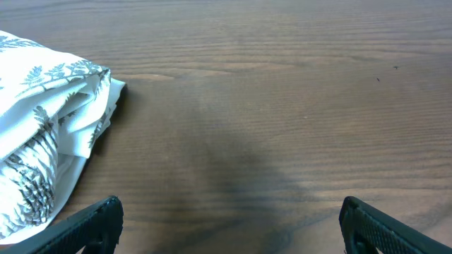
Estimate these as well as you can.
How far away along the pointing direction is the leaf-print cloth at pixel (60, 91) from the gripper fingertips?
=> 8.4 centimeters.
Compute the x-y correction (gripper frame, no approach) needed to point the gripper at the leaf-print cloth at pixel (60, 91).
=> Go 11.7 centimeters left and 2.5 centimeters up.
